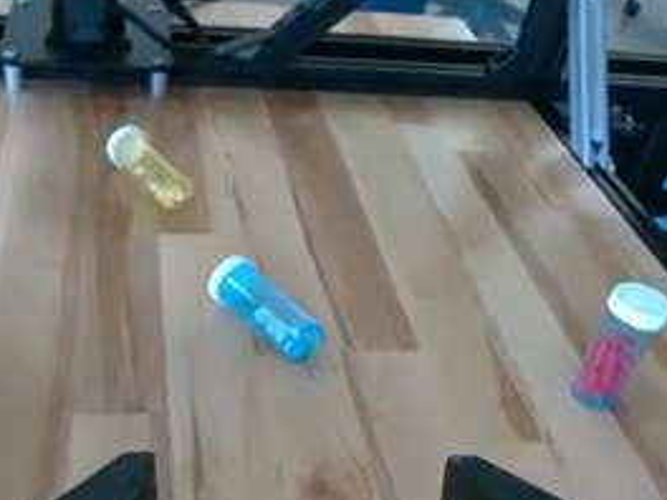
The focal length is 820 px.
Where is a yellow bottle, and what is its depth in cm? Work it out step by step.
Pixel: (130, 152)
Opposite edges: (113, 133), (183, 203)
Apparent span = √((183 - 113)² + (203 - 133)²) = 99 px
Actual span ≈ 6.5 cm
Depth = focal length × actual span / apparent span = 820 × 6.5 / 99 = 53.8 cm
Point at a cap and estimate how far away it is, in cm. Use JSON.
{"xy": [642, 306], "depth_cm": 37.4}
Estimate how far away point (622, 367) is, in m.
0.39
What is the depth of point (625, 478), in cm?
37.7
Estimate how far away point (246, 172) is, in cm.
54.7
